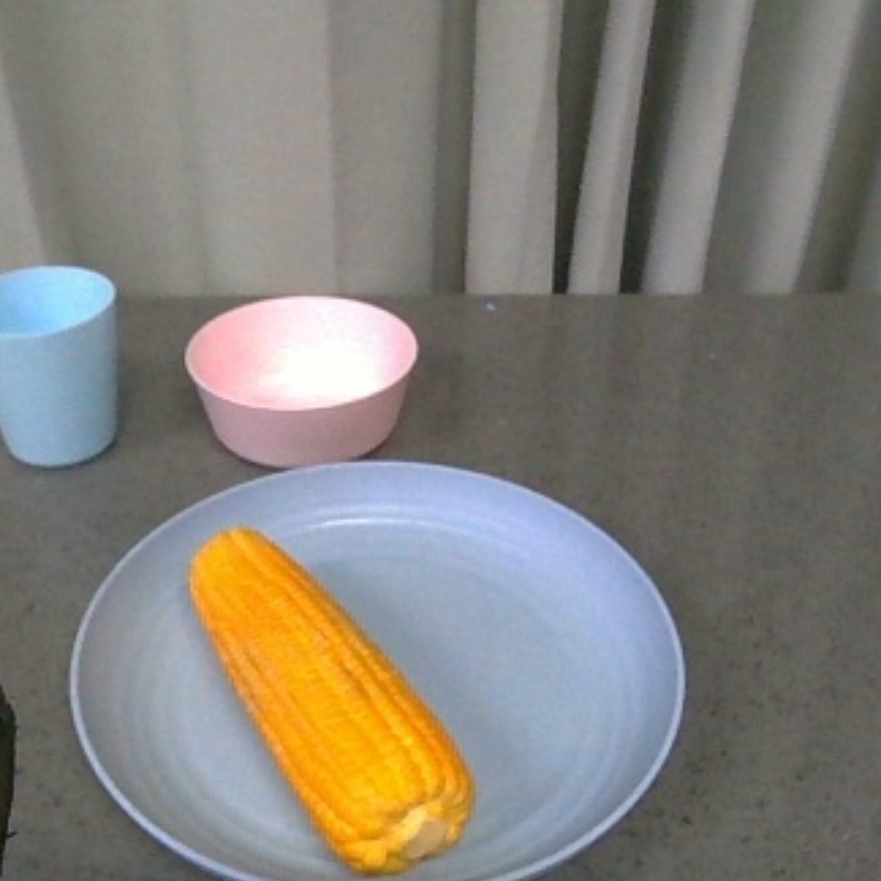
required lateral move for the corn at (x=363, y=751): Left
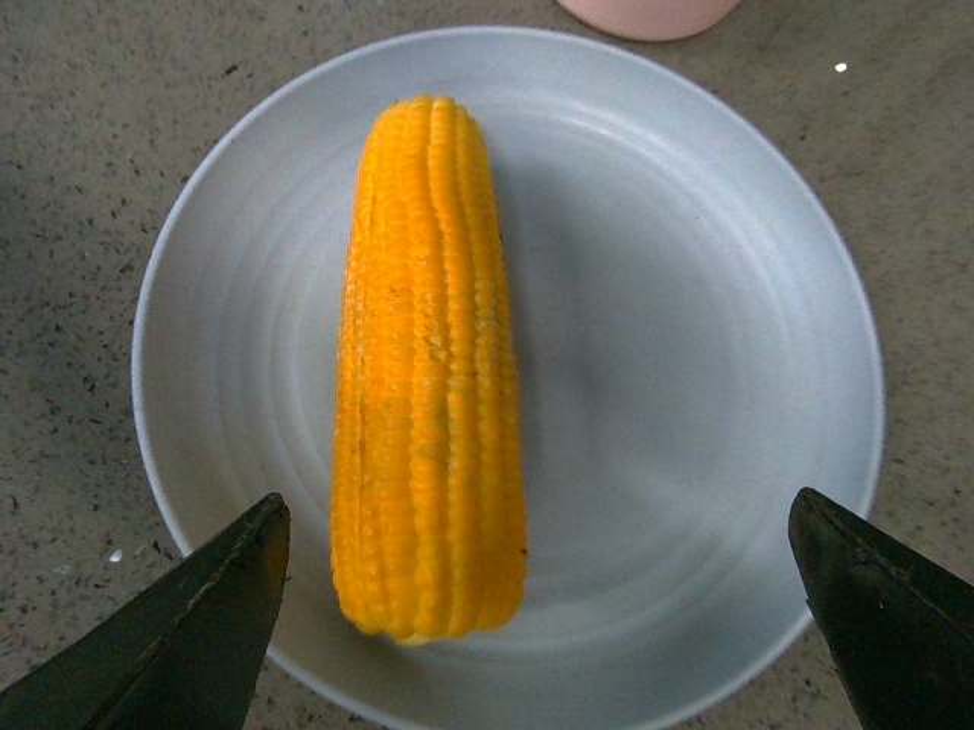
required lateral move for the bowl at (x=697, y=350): Right
